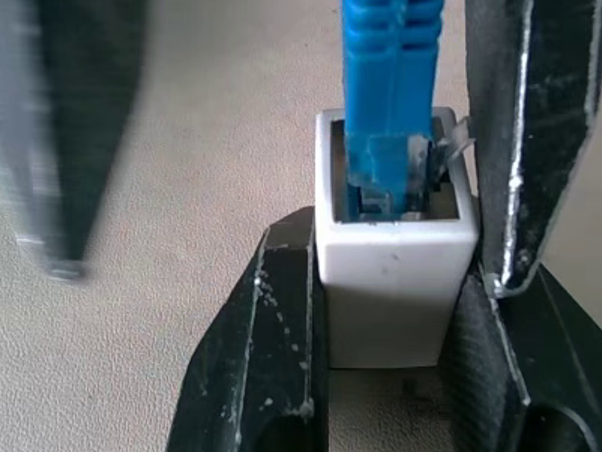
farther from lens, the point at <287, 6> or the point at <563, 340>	The point at <287, 6>.
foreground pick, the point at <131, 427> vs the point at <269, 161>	The point at <131, 427>.
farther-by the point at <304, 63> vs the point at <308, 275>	5.7 cm.
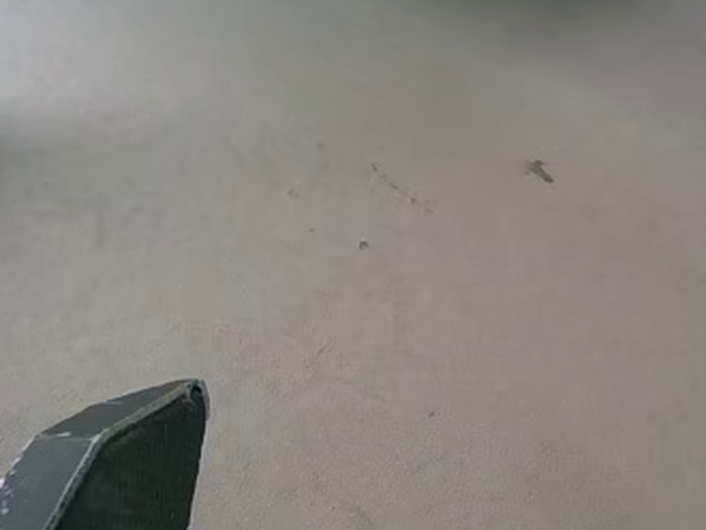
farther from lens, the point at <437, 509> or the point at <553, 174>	The point at <553, 174>.
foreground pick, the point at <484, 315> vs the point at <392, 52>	The point at <484, 315>.
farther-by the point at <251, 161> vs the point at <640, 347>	3.4 cm.
